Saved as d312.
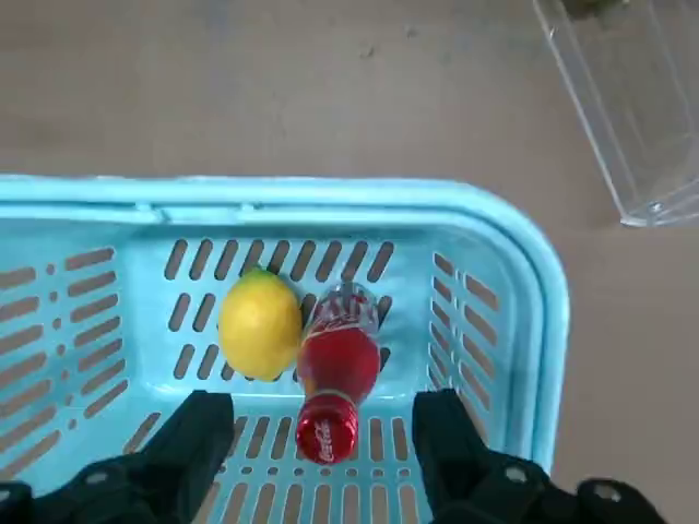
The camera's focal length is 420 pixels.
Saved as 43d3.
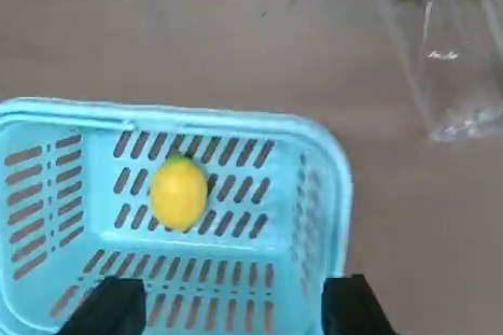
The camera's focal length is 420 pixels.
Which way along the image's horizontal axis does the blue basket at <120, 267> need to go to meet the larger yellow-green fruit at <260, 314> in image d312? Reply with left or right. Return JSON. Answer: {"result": "right"}
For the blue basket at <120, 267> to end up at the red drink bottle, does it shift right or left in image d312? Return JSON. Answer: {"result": "right"}
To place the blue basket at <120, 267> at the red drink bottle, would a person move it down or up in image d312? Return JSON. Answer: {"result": "down"}
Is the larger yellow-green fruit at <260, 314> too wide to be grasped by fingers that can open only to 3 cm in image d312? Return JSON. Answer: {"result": true}
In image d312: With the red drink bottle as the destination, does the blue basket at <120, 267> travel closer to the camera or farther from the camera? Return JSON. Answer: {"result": "closer"}
